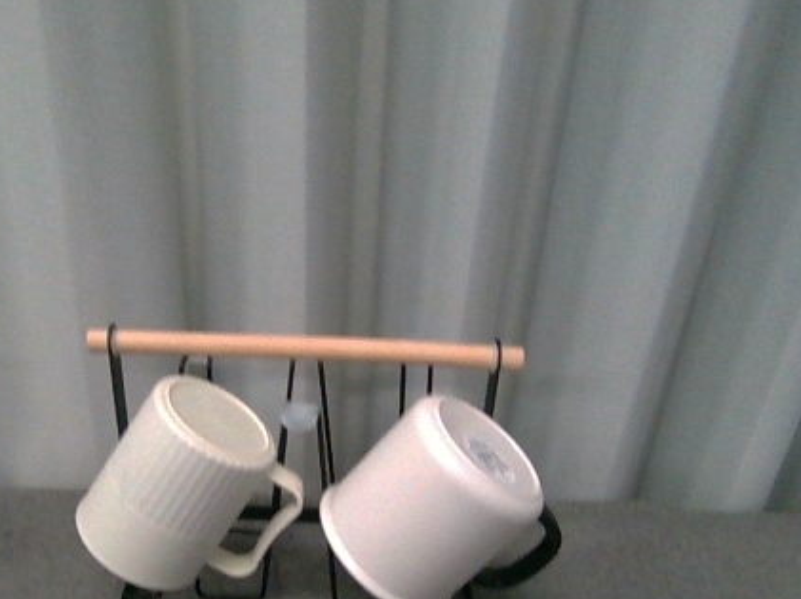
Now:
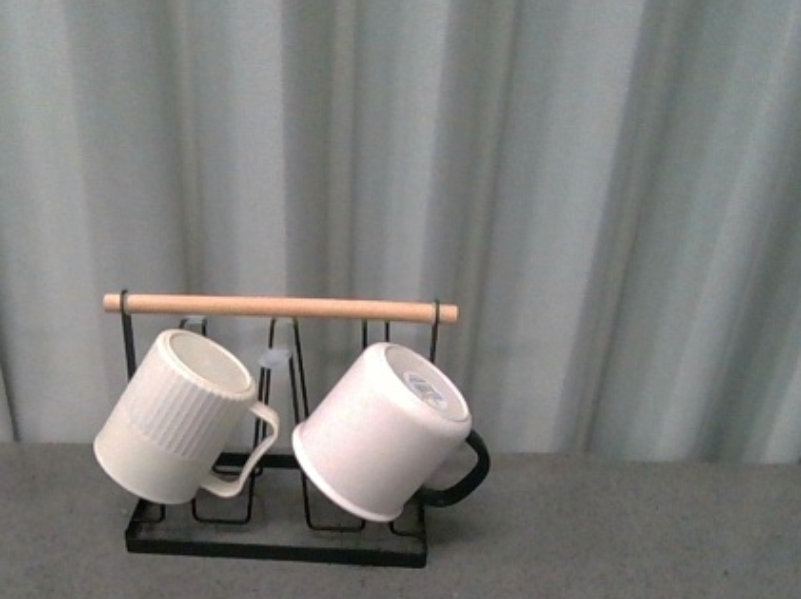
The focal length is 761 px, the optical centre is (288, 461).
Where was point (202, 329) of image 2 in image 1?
[207, 371]
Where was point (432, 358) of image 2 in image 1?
[490, 409]
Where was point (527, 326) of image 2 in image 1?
[584, 357]
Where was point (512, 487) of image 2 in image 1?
[566, 546]
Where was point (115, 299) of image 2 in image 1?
[101, 337]
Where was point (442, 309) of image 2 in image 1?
[505, 352]
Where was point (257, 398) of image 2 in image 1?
[277, 460]
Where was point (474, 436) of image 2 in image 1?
[546, 513]
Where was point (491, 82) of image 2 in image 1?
[555, 70]
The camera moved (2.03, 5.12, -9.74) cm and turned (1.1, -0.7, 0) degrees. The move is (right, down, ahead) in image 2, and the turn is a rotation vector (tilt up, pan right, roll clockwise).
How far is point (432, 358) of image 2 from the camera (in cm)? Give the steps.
Match in image 1: (490, 409)
Lens distortion: small
Without the rotation = (490, 409) rotated by (-1.1, 0.7, 0) degrees = (500, 424)
Parallax in x = 500 - 432 = 68 px
Pixels from centre = 500 - 288 = 212 px
Depth = (focal length * move right - pixels from centre * move ahead) / parallax = (761 * 2.03 - 212 * (-9.74)) / 68 = (1544.83 - (-2064.88)) / 68 = 3609.71 / 68 = 53.1 cm
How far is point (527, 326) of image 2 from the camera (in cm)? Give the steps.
Match in image 1: (584, 357)
Lens distortion: small
Without the rotation = (584, 357) rotated by (-1.1, 0.7, 0) degrees = (594, 371)
Parallax in x = 594 - 527 = 67 px
Pixels from centre = 594 - 288 = 306 px
Depth = (focal length * move right - pixels from centre * move ahead) / parallax = (761 * 2.03 - 306 * (-9.74)) / 67 = (1544.83 - (-2980.44)) / 67 = 4525.27 / 67 = 67.5 cm
